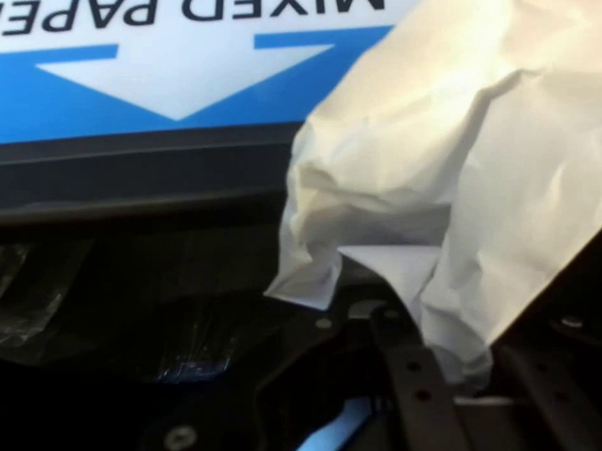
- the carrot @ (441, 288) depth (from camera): can't see any carrot
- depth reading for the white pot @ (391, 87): not in this picture
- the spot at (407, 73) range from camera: 113 mm
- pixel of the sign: (173, 79)
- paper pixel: (506, 156)
